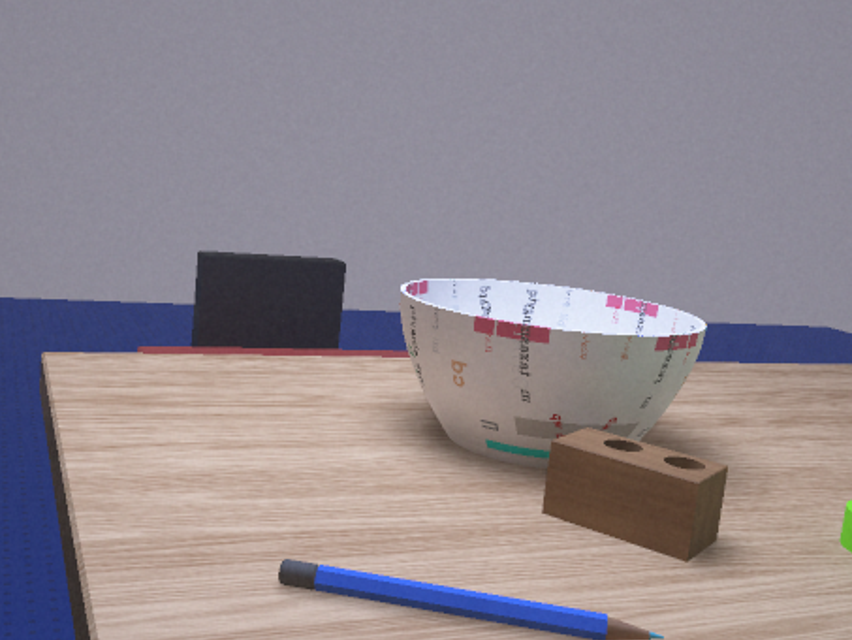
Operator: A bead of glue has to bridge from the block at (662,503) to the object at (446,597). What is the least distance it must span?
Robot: 3.5 inches
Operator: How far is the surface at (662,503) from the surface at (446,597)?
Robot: 5.0 inches
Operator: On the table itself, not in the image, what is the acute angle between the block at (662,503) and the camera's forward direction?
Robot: 55 degrees
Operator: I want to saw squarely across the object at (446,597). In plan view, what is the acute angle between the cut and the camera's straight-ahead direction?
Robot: 9 degrees
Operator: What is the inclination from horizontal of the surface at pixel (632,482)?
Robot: 90 degrees
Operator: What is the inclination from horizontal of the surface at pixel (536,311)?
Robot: 77 degrees
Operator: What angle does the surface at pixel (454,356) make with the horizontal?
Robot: 73 degrees
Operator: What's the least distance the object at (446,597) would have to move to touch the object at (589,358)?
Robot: 6.4 inches
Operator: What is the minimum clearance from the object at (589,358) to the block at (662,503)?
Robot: 0.7 inches
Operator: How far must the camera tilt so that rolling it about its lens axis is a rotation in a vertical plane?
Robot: 10 degrees
